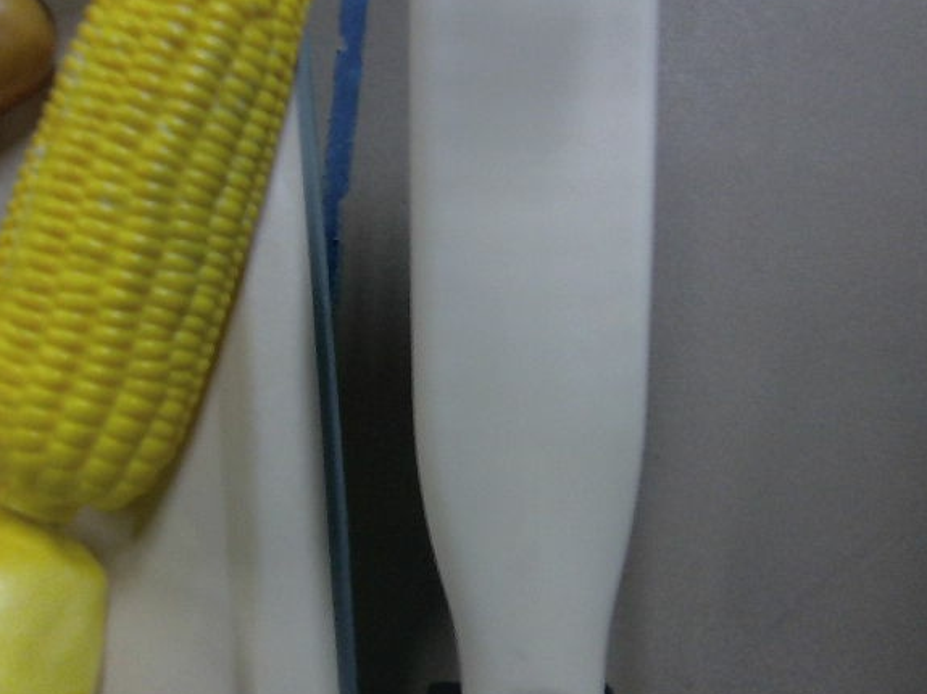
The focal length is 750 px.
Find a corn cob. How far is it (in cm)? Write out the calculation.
Location: (99, 313)
Opposite edges: (18, 178), (246, 254)
Size in the image = sqrt((246 - 18)^2 + (254 - 178)^2) = 240 px
Real size: about 5.1 cm
Distance from the camera = focal length * real size / size in the image = 750 * 5.1 / 240 = 15.9 cm
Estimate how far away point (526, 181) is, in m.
0.12
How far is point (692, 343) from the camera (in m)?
0.26
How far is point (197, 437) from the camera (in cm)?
18.2
